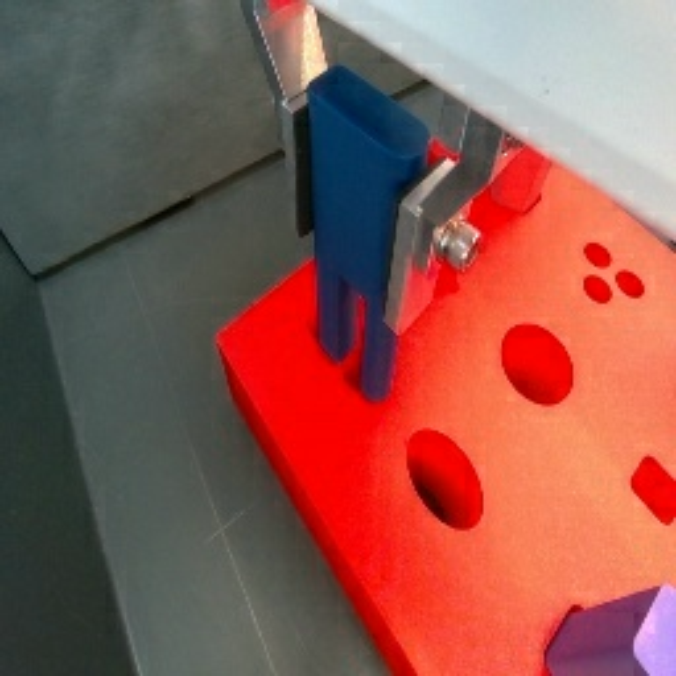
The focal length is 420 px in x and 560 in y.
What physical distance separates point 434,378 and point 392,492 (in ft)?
0.156

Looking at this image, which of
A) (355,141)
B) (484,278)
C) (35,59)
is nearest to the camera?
(355,141)

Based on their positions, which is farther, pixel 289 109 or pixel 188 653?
pixel 188 653

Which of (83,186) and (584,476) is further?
(83,186)

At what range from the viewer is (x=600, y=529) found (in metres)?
0.169

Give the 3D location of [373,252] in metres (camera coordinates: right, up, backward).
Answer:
(0.014, 0.021, -0.129)

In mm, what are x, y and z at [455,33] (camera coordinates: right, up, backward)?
(22, 40, -71)

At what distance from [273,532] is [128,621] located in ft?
0.242

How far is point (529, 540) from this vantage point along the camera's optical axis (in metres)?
0.166

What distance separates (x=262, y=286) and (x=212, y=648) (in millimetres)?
162

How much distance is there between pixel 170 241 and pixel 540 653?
0.277 m

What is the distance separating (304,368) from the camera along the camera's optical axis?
198 mm

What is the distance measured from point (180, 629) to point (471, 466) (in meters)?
0.146

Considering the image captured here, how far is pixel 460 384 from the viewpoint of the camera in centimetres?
19.6

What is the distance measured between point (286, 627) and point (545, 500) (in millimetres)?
125

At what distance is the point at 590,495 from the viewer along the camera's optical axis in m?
0.175

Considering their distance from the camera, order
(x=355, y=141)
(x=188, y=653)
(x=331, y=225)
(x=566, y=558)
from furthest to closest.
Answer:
1. (x=188, y=653)
2. (x=566, y=558)
3. (x=331, y=225)
4. (x=355, y=141)

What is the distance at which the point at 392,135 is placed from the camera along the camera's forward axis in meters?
0.111

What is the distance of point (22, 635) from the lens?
0.144m

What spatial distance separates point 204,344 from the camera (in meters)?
0.259

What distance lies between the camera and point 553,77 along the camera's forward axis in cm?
6.3

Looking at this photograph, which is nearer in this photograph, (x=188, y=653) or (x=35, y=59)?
(x=188, y=653)

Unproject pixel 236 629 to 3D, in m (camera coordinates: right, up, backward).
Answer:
(-0.044, -0.102, -0.194)
